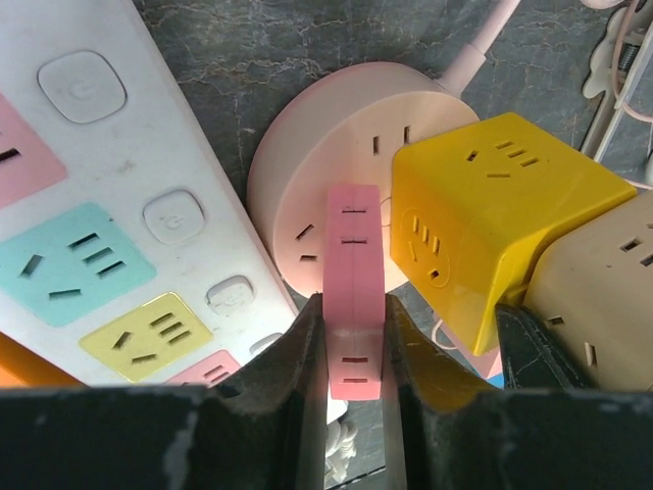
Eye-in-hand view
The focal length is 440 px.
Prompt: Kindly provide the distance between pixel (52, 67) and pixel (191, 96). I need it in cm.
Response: roughly 5.0 cm

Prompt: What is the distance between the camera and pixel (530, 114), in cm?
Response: 22.5 cm.

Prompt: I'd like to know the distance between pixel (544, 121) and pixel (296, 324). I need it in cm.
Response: They're about 19.7 cm apart.

